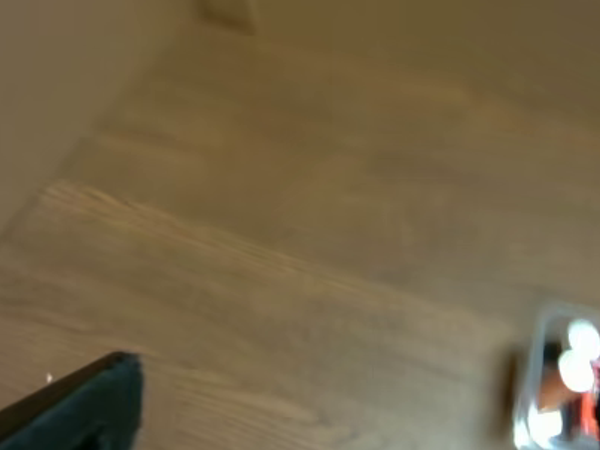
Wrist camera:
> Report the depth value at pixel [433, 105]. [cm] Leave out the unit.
72.9
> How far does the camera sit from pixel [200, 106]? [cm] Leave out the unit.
76.3
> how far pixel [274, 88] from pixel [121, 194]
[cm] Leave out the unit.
27.8
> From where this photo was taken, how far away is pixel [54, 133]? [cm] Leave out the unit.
69.4
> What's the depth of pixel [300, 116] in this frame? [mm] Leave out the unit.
735
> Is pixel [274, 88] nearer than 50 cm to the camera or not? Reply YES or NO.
NO.
